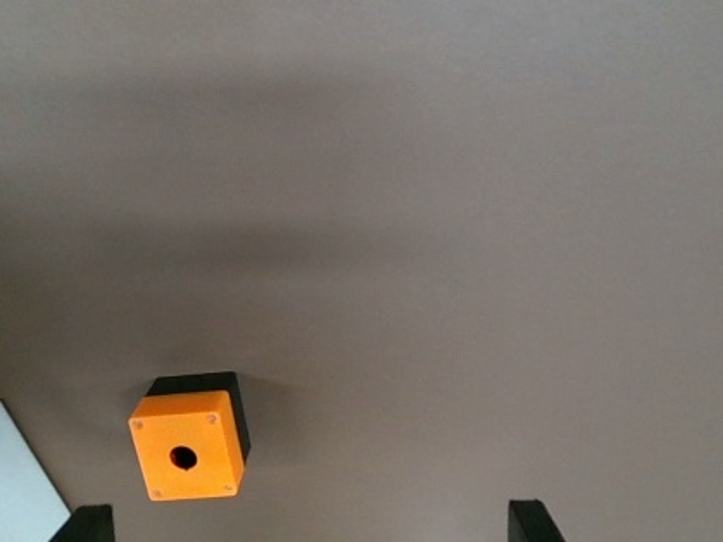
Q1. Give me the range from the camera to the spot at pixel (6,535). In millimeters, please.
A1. 525mm from the camera.

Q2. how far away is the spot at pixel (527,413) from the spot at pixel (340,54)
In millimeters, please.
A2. That's roughly 326mm.

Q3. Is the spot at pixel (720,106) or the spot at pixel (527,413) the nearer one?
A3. The spot at pixel (720,106).

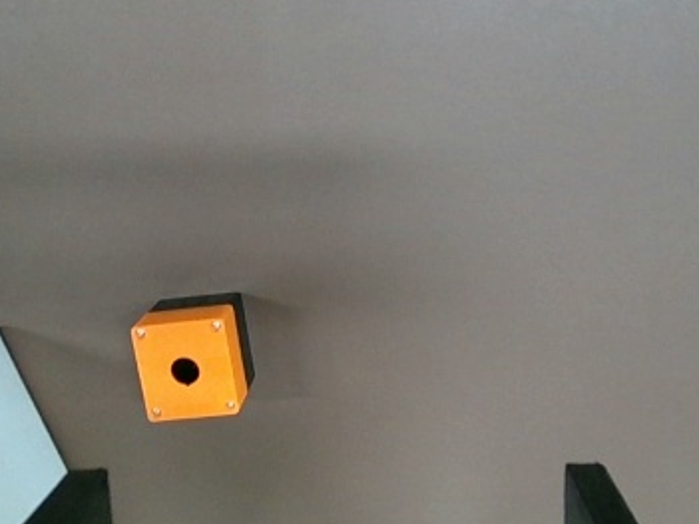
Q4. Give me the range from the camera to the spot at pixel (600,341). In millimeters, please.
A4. 629mm from the camera.

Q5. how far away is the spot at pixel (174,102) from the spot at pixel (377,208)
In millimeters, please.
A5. That's roughly 179mm.

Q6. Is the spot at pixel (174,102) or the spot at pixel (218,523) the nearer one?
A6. The spot at pixel (174,102).

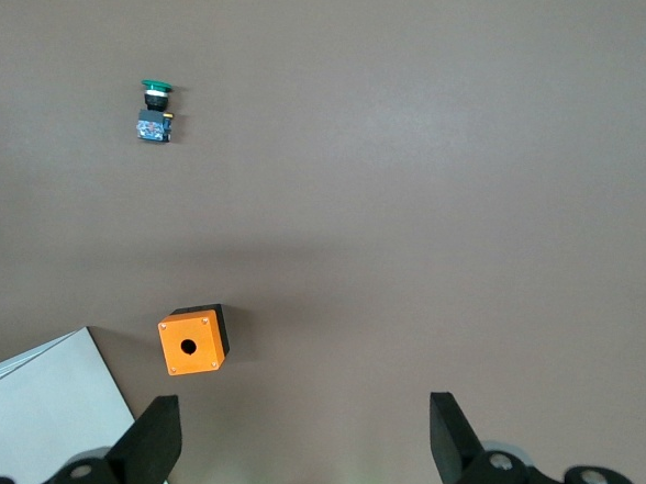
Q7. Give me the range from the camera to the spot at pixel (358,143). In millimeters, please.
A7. 594mm from the camera.

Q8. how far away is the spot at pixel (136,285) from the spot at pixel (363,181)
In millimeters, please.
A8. That's roughly 369mm.

